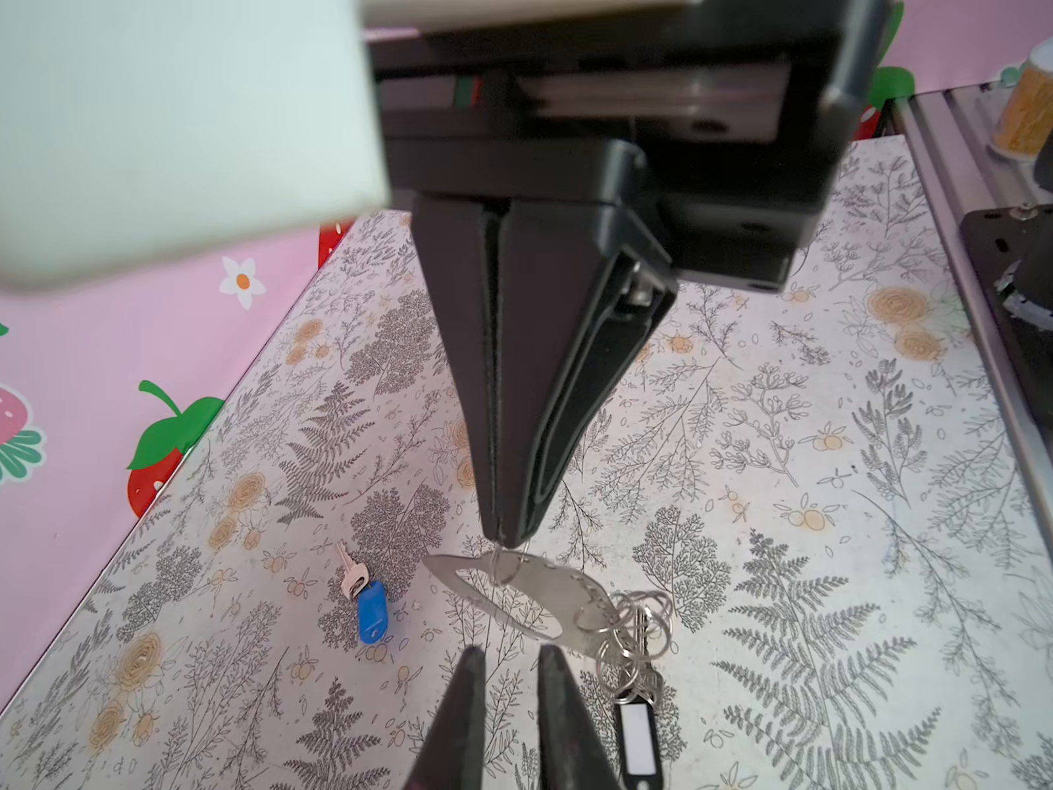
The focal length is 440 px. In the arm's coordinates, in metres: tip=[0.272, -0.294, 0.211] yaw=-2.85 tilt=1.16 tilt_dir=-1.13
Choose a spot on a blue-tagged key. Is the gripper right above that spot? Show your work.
Blue-tagged key: at (369, 605)
Spot straight below the gripper: (627, 742)
Error right in the image ~ -0.172 m
Error up in the image ~ 0.082 m
Image right, in the arm's axes = (cos(yaw), sin(yaw)) = (cos(-2.85), sin(-2.85)) = (-0.958, -0.287)
Image up, in the arm's axes = (-sin(yaw), cos(yaw)) = (0.287, -0.958)
Move = error right * image right + error up * image up = -0.172 * (-0.958, -0.287) + 0.082 * (0.287, -0.958) = (0.188, -0.029) m
Target = tip + move = (0.272, -0.294) + (0.188, -0.029) = (0.460, -0.323) m
Length of the move = sqrt(0.188**2 + (-0.029)**2) = 0.190 m
Lined up (within 0.02 m)? 0.190 >= 0.02, so no
